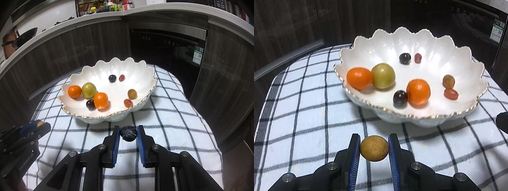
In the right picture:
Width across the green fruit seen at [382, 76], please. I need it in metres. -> About 0.043 metres.
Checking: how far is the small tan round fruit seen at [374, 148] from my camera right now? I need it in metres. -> About 0.109 metres.
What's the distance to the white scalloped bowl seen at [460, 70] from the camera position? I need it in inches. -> About 11.2 inches.
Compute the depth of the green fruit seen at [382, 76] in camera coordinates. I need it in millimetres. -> About 263 millimetres.
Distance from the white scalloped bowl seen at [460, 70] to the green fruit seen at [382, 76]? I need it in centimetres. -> About 17.6 centimetres.
